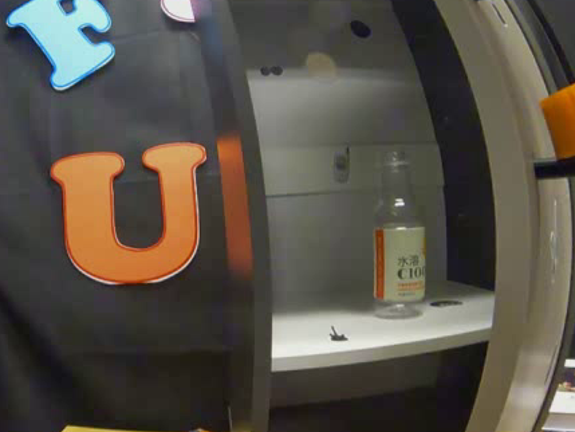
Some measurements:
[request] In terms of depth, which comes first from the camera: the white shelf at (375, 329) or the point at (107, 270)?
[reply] The white shelf at (375, 329).
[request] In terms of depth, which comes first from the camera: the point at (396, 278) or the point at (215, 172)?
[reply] The point at (396, 278).
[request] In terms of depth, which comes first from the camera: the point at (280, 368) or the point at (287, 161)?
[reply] The point at (280, 368).
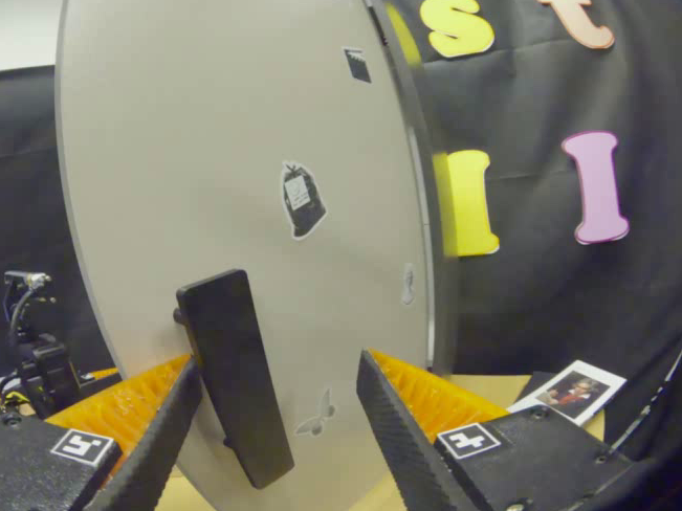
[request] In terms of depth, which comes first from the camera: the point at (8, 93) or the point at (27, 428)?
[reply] The point at (27, 428).
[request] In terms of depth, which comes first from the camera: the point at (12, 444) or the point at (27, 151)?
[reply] The point at (12, 444).
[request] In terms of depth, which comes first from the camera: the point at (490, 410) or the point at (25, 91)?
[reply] The point at (490, 410).
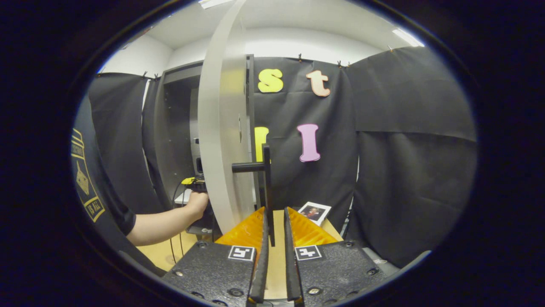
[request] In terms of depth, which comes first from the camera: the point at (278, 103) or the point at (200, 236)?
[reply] The point at (200, 236).
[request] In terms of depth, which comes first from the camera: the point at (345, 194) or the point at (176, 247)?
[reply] The point at (176, 247).
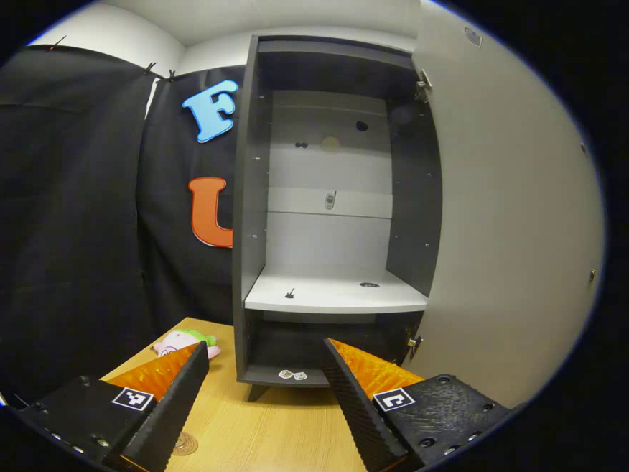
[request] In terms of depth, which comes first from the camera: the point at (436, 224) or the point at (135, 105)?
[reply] The point at (436, 224).
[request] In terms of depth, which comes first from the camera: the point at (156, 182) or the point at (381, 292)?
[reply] The point at (381, 292).
